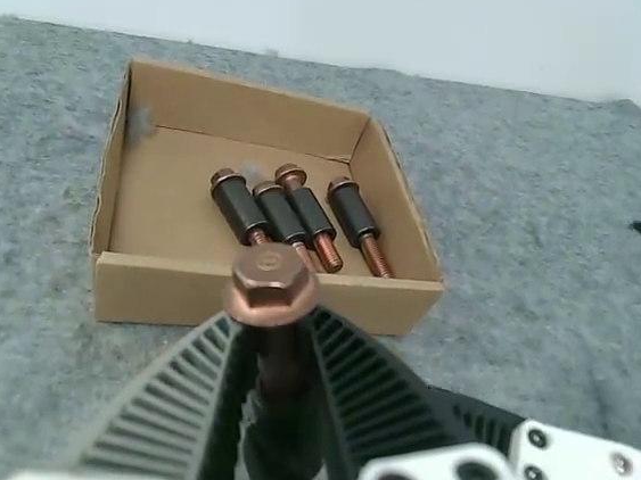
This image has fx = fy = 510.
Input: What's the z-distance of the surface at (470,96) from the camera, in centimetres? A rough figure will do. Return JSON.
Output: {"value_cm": 52}
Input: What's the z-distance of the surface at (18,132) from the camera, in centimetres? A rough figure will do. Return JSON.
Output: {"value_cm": 28}
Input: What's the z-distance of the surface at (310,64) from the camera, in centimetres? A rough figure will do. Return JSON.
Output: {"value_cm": 47}
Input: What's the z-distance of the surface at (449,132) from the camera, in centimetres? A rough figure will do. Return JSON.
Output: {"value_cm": 44}
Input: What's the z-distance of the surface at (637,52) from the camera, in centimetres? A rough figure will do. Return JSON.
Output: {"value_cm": 61}
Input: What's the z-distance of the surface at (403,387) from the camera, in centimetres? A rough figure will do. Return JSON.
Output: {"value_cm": 9}
